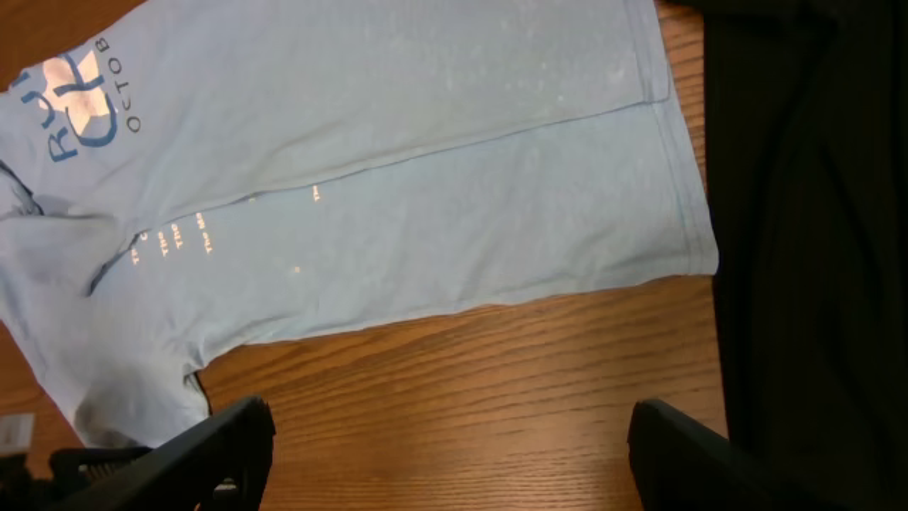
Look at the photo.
1. What's the spacing between the jaw tips and the black garment at [805, 57]? No need to be exact.
approx 27 cm
